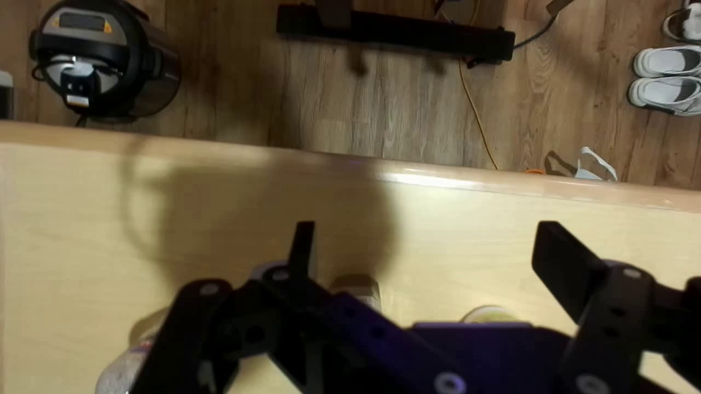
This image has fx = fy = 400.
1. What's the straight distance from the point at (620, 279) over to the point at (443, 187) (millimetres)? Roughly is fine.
372 mm
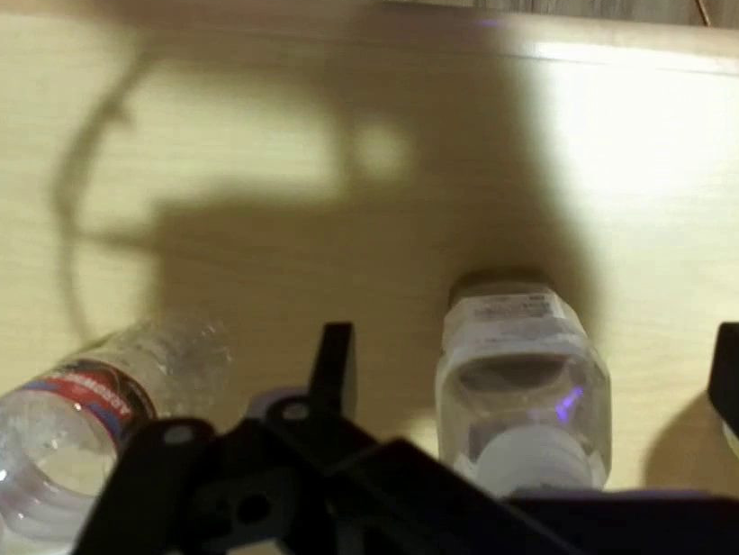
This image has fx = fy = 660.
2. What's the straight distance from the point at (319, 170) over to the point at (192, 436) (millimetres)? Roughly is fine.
297 mm
